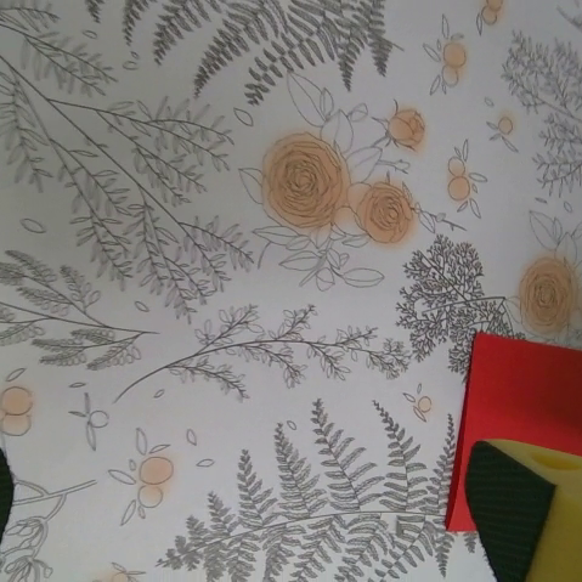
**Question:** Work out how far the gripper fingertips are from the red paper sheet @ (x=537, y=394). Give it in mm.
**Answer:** 215

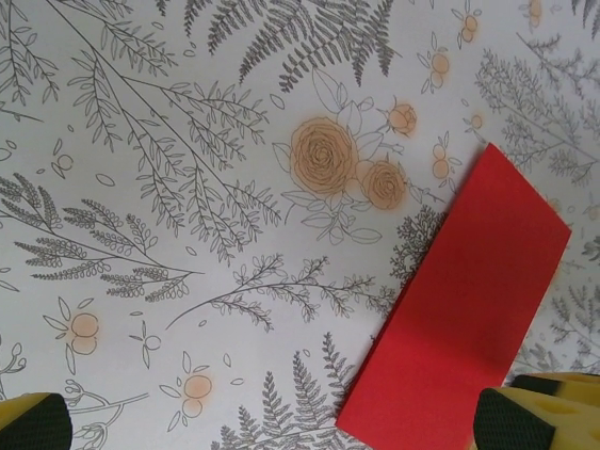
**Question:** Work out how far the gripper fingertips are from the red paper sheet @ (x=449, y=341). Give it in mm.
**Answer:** 191

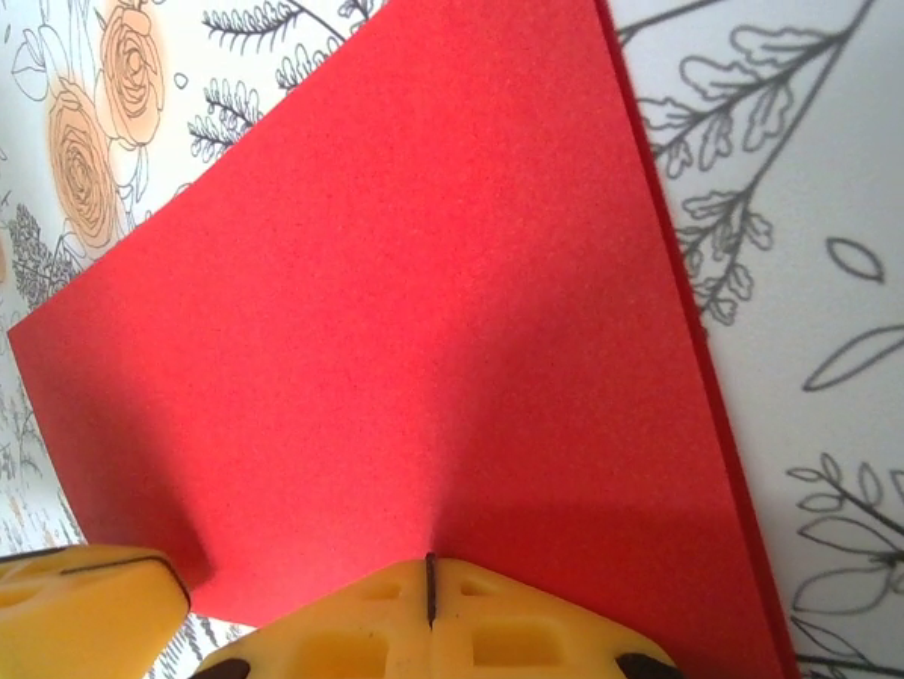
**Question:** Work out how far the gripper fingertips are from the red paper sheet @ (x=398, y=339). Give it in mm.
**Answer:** 40

